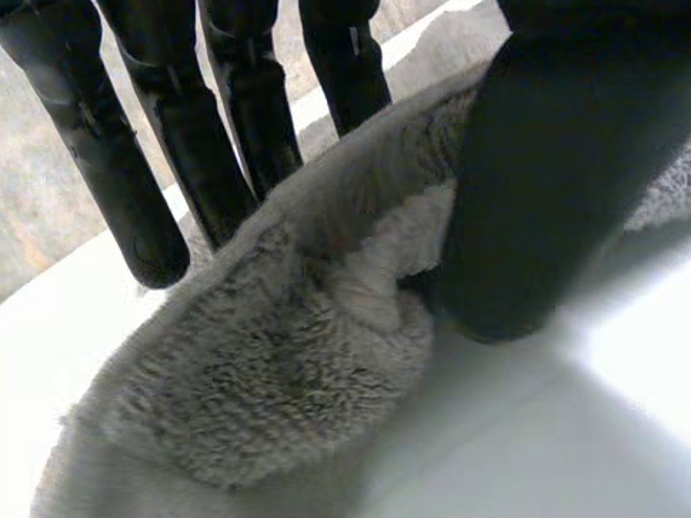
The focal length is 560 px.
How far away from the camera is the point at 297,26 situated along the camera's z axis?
608mm

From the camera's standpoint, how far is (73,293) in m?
0.494

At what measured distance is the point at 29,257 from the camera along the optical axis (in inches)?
23.53

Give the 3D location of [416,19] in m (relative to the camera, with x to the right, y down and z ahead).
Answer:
(0.079, -0.271, 0.648)

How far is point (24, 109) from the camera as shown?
554 mm

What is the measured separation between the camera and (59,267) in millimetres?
587

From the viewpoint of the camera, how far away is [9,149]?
0.561 m

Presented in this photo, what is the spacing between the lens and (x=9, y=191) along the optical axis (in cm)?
57.2

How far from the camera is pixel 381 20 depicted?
637mm

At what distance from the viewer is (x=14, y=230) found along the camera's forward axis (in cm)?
58.5
